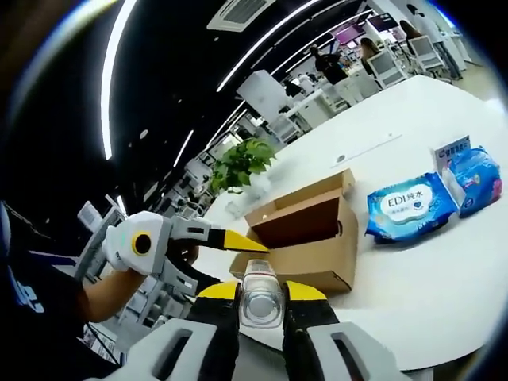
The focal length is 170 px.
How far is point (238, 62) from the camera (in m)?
3.002
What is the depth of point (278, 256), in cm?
44.9
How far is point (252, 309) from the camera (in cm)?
8.6
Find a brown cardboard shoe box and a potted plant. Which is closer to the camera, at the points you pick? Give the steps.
Brown cardboard shoe box: pixel (307, 228), depth: about 38.9 cm
Potted plant: pixel (246, 160), depth: about 78.1 cm
Compare the depths: 38.9 < 78.1
Answer: brown cardboard shoe box
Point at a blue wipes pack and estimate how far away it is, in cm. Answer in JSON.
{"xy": [405, 202], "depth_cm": 21.7}
